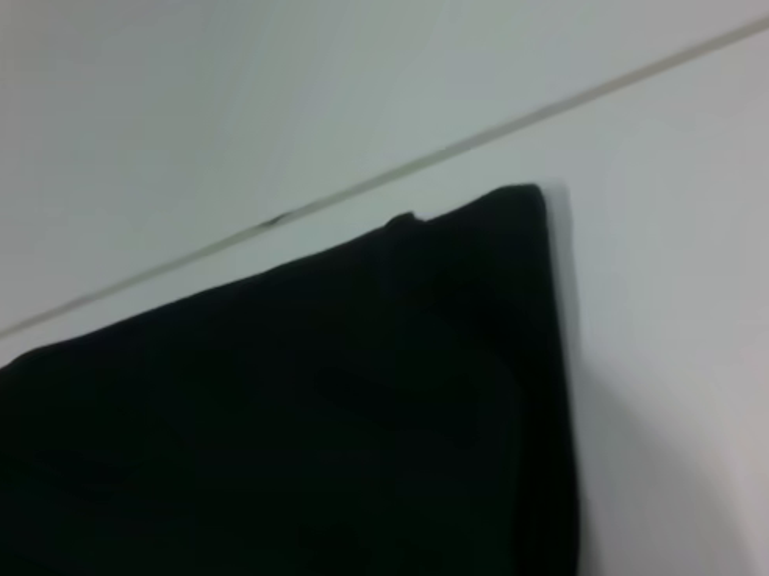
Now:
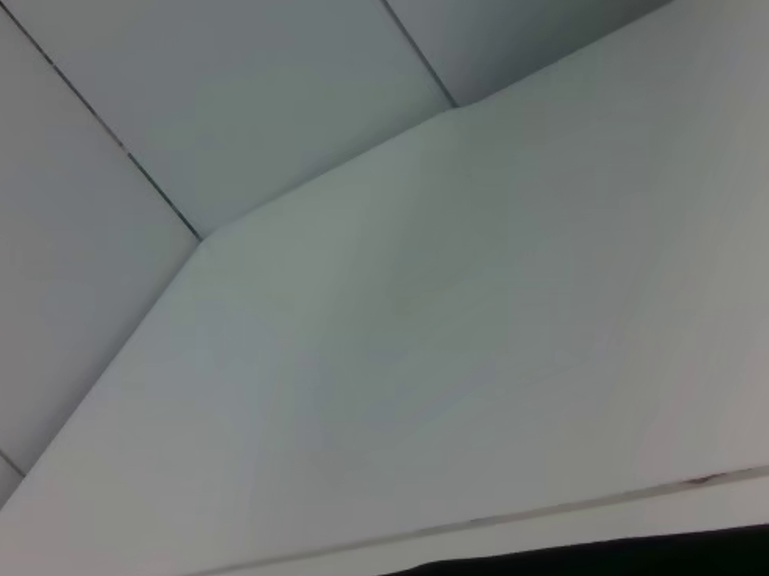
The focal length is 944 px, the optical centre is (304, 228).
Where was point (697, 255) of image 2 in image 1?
[275, 0]
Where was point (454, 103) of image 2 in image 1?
out of view
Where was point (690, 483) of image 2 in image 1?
[264, 225]
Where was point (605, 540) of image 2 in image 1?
[190, 296]
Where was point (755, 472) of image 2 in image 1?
[319, 204]
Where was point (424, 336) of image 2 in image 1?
[21, 124]
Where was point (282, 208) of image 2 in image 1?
out of view
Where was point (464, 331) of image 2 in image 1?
[61, 112]
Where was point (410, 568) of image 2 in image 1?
[8, 364]
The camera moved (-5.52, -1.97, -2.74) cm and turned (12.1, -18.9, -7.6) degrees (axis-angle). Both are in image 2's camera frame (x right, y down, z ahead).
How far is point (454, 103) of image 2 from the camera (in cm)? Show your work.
Same point in image 1: out of view, so can't triangulate
Estimated depth ≈ 104.3 cm
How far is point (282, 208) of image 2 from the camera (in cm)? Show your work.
Same point in image 1: out of view, so can't triangulate
Estimated depth ≈ 113.2 cm
